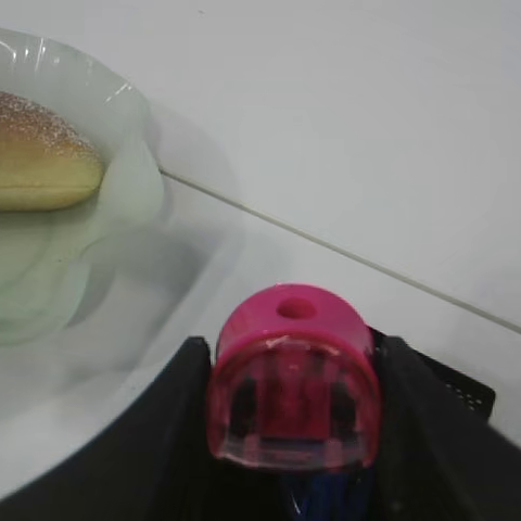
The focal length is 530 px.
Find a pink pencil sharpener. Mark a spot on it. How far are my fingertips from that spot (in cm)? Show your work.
Where the fingertips would meet: pixel (290, 351), depth ≈ 12.1 cm
Pink pencil sharpener: pixel (293, 380), depth ≈ 10.7 cm
Forward = object depth - fingertip depth = 10.7 - 12.1 = -1.4 cm
Right of the fingertips ≈ 0.1 cm
Down from the fingertips ≈ 0.3 cm
Total distance = √(forward² + right² + down²) = √((-1.4)² + 0.1² + 0.3²) = 1.4 cm
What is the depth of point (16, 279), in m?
0.277
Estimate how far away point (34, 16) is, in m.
0.414
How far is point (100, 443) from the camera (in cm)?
7.8
